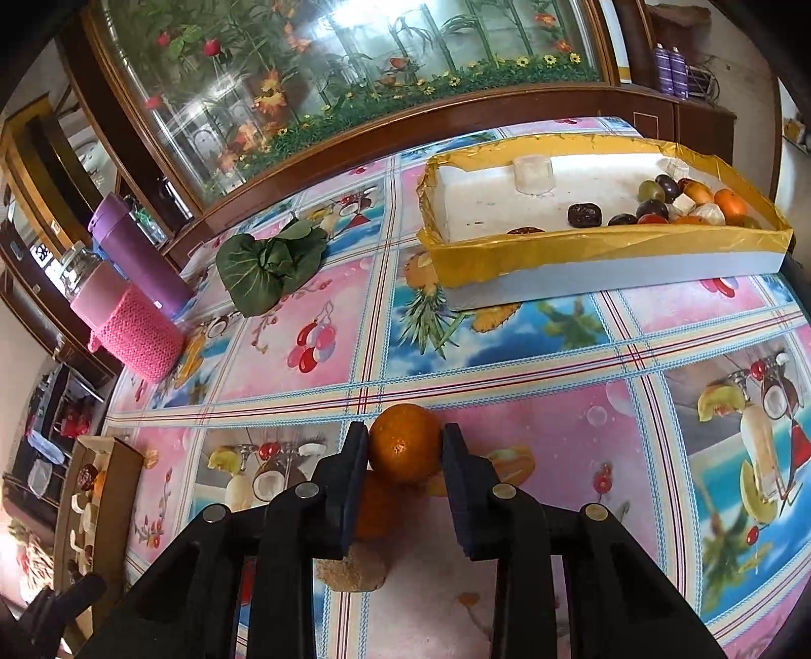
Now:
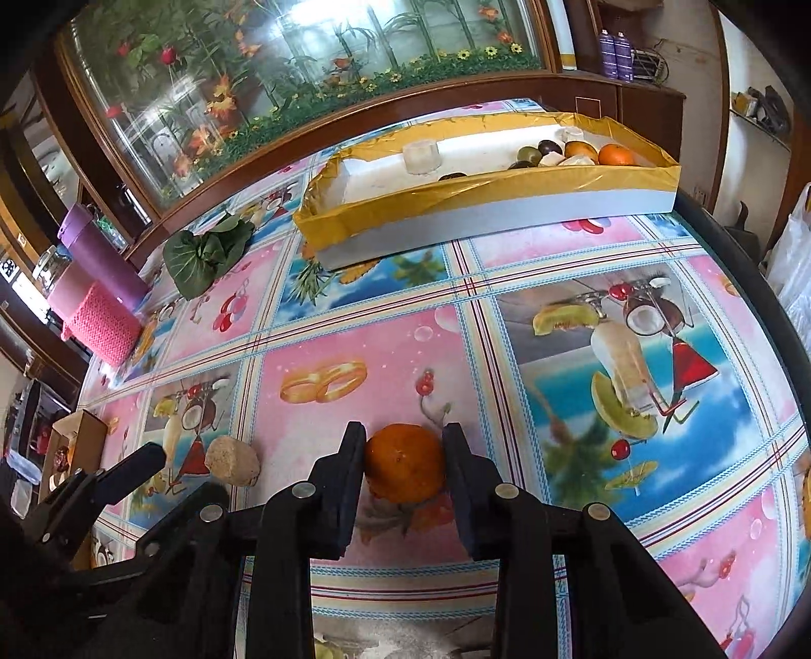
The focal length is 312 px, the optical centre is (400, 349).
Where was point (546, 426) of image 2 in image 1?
[707, 520]
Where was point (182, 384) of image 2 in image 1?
[250, 435]
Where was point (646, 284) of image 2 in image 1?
[773, 361]
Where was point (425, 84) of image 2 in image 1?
[485, 90]
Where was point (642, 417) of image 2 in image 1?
[769, 503]
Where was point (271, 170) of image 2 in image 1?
[326, 170]
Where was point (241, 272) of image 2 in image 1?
[319, 292]
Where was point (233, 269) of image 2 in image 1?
[306, 287]
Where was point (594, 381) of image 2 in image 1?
[742, 471]
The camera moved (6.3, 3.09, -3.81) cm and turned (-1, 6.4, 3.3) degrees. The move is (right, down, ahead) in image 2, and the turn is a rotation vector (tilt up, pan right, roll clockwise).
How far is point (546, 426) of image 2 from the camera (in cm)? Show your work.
Same point in image 1: (707, 520)
Lens distortion: too large to triangulate
Depth ~ 11.8 cm
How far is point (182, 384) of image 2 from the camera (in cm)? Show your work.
Same point in image 1: (250, 435)
Lens distortion: too large to triangulate
Depth ~ 20.8 cm
